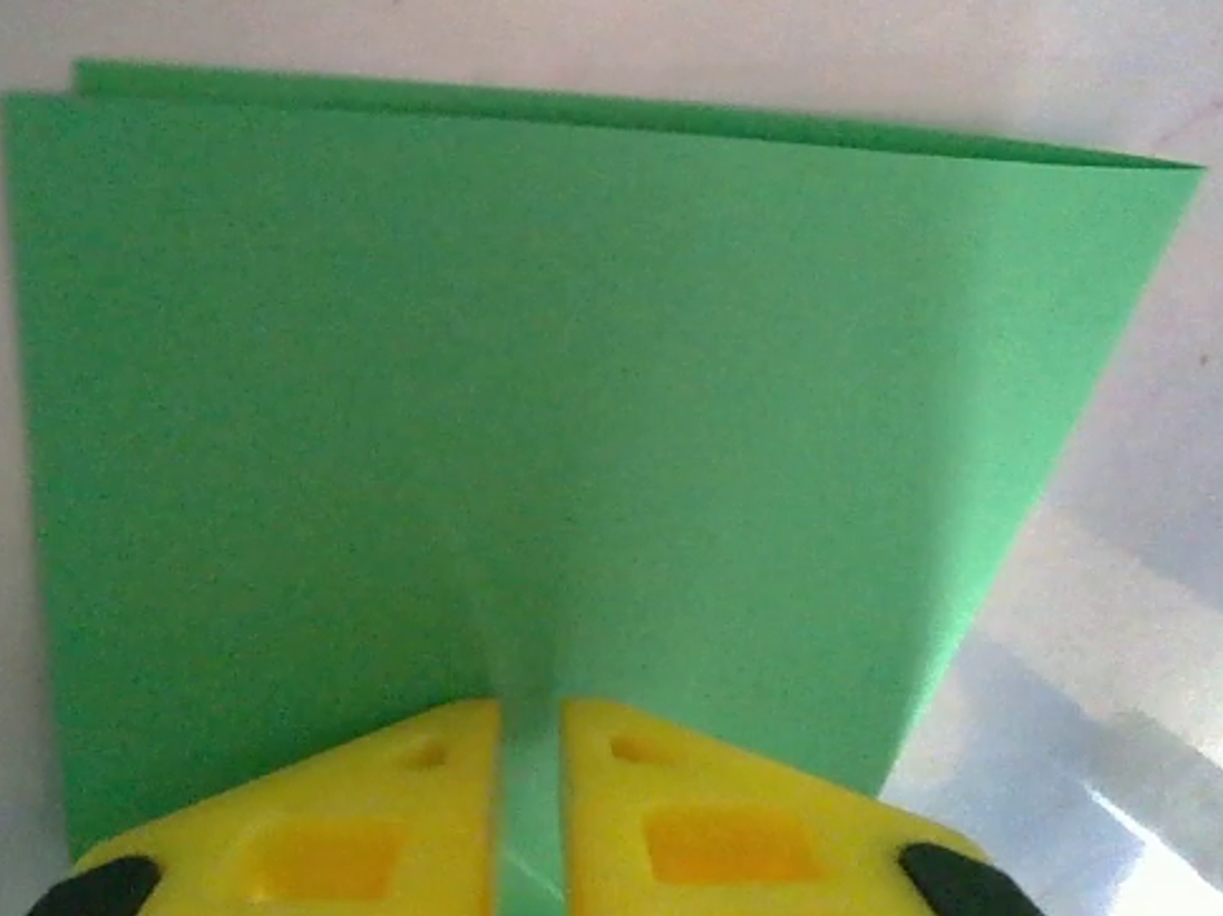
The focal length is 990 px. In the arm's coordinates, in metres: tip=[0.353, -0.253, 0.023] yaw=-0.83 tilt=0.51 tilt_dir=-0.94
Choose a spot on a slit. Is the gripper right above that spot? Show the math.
Slit: pixel (529, 748)
Spot straight below the gripper: (514, 730)
Offset right in the image ≈ 0.002 m
Offset up in the image ≈ -0.003 m
Image right, in the arm's axes = (cos(yaw), sin(yaw)) = (cos(-0.83), sin(-0.83)) = (0.675, -0.738)
Image up, in the arm's axes = (-sin(yaw), cos(yaw)) = (0.738, 0.675)
Move = offset right * image right + offset up * image up = 0.002 * (0.675, -0.738) + (-0.003) * (0.738, 0.675) = (-0.001, -0.004) m
Goal = tip + move = (0.353, -0.253) + (-0.001, -0.004) = (0.352, -0.257) m
Distance to move = sqrt((-0.001)^2 + (-0.004)^2) = 0.004 m
Lined up (within 0.02 m)? 0.004 < 0.02, so yes
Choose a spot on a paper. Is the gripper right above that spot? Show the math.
Paper: pixel (539, 383)
Spot straight below the gripper: (514, 730)
Offset right in the image ≈ 0.003 m
Offset up in the image ≈ 0.038 m
Image right, in the arm's axes = (cos(yaw), sin(yaw)) = (cos(-0.83), sin(-0.83)) = (0.675, -0.738)
Image up, in the arm's axes = (-sin(yaw), cos(yaw)) = (0.738, 0.675)
Move = offset right * image right + offset up * image up = 0.003 * (0.675, -0.738) + 0.038 * (0.738, 0.675) = (0.030, 0.023) m
Goal = tip + move = (0.353, -0.253) + (0.030, 0.023) = (0.383, -0.230) m
Distance to move = sqrt(0.030^2 + 0.023^2) = 0.038 m
Lined up (within 0.02 m)? 0.038 >= 0.02, so no
